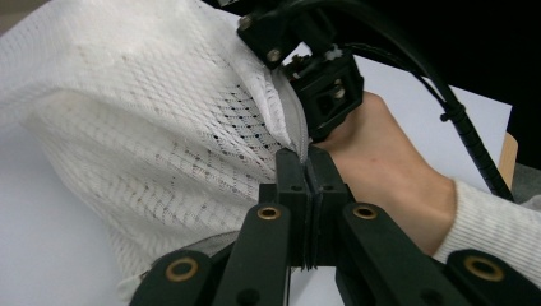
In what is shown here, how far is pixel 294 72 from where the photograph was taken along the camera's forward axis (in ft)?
0.427

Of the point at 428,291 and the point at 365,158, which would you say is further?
the point at 365,158

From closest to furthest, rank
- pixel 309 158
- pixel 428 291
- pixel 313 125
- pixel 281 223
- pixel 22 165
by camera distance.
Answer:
pixel 428 291
pixel 281 223
pixel 309 158
pixel 313 125
pixel 22 165

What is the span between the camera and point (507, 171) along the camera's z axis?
271 mm

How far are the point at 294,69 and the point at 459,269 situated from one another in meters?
0.103

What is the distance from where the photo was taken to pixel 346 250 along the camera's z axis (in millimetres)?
71

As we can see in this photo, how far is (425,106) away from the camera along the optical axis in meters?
0.316

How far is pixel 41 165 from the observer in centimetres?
22.1

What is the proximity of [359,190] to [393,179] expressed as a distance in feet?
0.060

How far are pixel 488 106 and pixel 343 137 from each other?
27.5cm

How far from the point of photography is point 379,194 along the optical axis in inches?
5.59

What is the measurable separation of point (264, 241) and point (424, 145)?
0.259 m

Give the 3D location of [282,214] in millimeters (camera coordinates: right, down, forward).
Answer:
(3, 16, 71)

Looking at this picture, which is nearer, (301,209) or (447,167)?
(301,209)

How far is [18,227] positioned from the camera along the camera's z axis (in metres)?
0.181

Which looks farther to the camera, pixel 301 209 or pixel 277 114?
pixel 277 114

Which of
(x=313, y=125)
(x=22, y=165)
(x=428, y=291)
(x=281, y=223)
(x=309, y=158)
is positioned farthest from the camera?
(x=22, y=165)

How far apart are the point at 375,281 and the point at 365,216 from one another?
22 millimetres

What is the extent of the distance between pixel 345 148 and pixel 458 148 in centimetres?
18.1

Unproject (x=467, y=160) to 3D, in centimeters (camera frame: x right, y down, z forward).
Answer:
(18.5, 0.6, 25.8)

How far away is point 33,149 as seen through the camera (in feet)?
0.763

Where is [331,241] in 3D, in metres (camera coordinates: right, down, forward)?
(0.018, 0.026, 0.081)

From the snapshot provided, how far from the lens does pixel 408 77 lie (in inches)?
14.28
